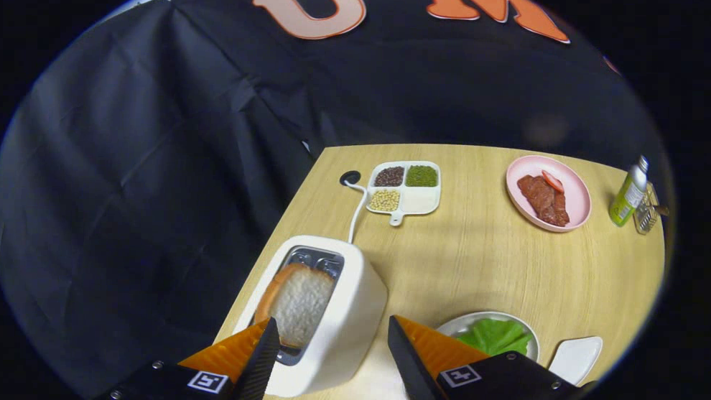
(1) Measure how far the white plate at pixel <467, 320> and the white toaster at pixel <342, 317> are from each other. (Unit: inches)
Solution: approx. 7.9 inches
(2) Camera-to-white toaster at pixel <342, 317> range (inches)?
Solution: approx. 7.9 inches
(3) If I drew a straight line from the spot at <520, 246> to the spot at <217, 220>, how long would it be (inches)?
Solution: approx. 37.1 inches
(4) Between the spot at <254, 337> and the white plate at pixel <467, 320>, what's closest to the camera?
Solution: the spot at <254, 337>
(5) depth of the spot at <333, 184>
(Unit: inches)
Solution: approx. 24.6 inches
